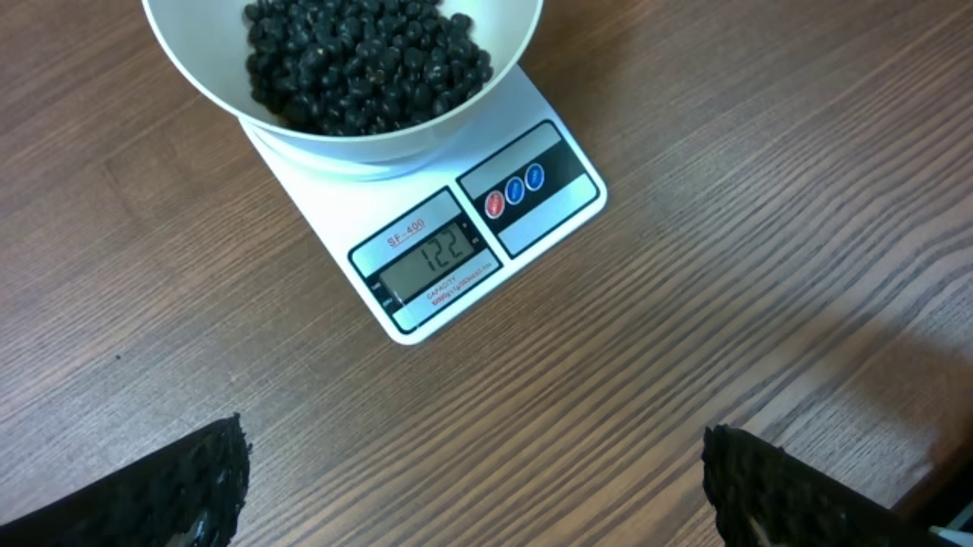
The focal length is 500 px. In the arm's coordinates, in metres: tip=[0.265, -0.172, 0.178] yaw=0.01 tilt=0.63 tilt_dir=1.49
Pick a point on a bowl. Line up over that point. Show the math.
Bowl: at (382, 140)
Going straight down, the gripper lands at: (463, 390)
Error right in the image ~ -0.036 m
Error up in the image ~ 0.102 m
Image right, in the arm's axes = (cos(yaw), sin(yaw)) = (cos(0.01), sin(0.01)) = (1.000, 0.010)
Image up, in the arm's axes = (-sin(yaw), cos(yaw)) = (-0.010, 1.000)
Move = error right * image right + error up * image up = -0.036 * (1.000, 0.010) + 0.102 * (-0.010, 1.000) = (-0.037, 0.102) m
Target = tip + move = (0.265, -0.172) + (-0.037, 0.102) = (0.228, -0.070) m
Distance to move = sqrt((-0.037)**2 + 0.102**2) = 0.109 m
Lined up before the move (within 0.02 m)? 0.109 >= 0.02, so no
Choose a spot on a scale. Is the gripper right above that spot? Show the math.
Scale: at (525, 189)
Going straight down, the gripper lands at: (463, 390)
Error right in the image ~ 0.033 m
Error up in the image ~ 0.114 m
Image right, in the arm's axes = (cos(yaw), sin(yaw)) = (cos(0.01), sin(0.01)) = (1.000, 0.010)
Image up, in the arm's axes = (-sin(yaw), cos(yaw)) = (-0.010, 1.000)
Move = error right * image right + error up * image up = 0.033 * (1.000, 0.010) + 0.114 * (-0.010, 1.000) = (0.032, 0.114) m
Target = tip + move = (0.265, -0.172) + (0.032, 0.114) = (0.297, -0.058) m
Distance to move = sqrt(0.032**2 + 0.114**2) = 0.118 m
Lined up (within 0.02 m)? 0.118 >= 0.02, so no
